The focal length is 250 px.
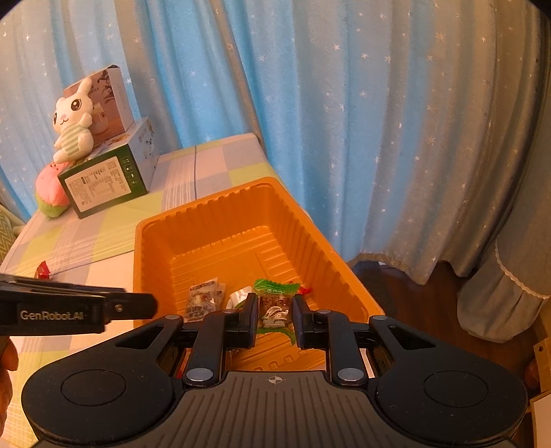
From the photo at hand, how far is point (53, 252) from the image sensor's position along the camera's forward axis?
0.423m

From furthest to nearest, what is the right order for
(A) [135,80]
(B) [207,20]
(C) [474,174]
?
(C) [474,174], (A) [135,80], (B) [207,20]

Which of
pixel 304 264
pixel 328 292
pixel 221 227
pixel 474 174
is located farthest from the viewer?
pixel 474 174

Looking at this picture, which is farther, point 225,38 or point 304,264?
point 225,38

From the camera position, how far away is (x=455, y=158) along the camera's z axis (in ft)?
2.263

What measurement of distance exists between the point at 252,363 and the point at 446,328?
1100mm

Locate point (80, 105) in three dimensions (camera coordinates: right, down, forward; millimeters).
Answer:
(-429, -295, 396)

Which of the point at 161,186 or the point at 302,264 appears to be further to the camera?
the point at 161,186

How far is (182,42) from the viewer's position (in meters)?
0.569

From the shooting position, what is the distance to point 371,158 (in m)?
0.820

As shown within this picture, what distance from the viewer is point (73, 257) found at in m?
0.401

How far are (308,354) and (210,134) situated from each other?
764mm

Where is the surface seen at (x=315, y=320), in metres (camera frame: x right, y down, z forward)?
(0.016, 0.032, 0.098)

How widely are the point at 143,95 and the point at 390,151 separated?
812mm

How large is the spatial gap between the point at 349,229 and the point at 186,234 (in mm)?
804

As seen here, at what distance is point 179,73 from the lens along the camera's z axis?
2.082 feet

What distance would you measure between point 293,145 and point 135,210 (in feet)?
1.792

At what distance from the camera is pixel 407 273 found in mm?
1147

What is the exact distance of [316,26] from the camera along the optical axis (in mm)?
512

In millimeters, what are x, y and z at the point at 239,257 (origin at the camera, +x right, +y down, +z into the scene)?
(-48, 26, 357)

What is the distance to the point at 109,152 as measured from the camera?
440mm

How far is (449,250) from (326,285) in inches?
46.53
